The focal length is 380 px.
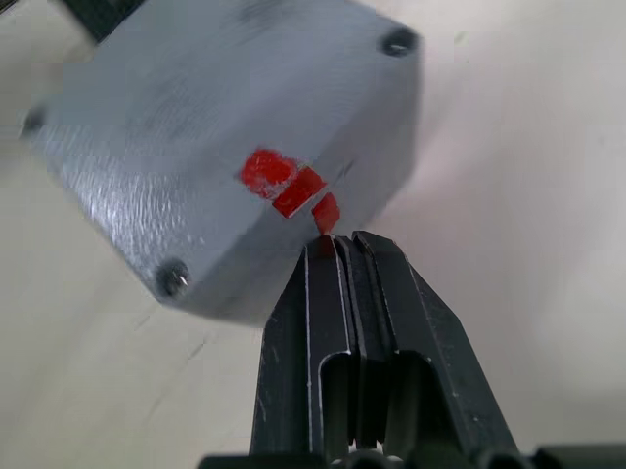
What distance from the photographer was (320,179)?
8.2cm

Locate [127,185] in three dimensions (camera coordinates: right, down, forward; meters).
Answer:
(-0.040, -0.010, 0.081)

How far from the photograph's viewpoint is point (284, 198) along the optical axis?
0.076 metres

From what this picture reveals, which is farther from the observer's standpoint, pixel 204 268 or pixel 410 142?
pixel 410 142

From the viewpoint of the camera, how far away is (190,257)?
74 millimetres

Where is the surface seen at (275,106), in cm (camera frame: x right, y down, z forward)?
(-0.9, -2.7, 8.3)

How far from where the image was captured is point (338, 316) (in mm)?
65

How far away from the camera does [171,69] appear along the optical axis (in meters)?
0.091

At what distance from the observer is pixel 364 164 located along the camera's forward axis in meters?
0.096

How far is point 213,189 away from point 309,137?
2.2 cm

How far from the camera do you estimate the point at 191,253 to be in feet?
0.242

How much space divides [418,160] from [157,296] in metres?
0.087

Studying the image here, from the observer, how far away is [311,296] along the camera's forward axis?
0.232 ft

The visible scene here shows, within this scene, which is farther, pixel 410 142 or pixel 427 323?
pixel 410 142

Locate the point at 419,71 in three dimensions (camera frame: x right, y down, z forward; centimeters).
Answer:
(2.5, -3.9, 9.2)

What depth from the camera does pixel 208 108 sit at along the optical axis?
8.5 centimetres

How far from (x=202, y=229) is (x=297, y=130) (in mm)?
28

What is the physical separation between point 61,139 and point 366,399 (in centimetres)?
8.8

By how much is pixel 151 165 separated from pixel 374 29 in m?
0.058

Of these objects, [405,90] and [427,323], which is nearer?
[427,323]
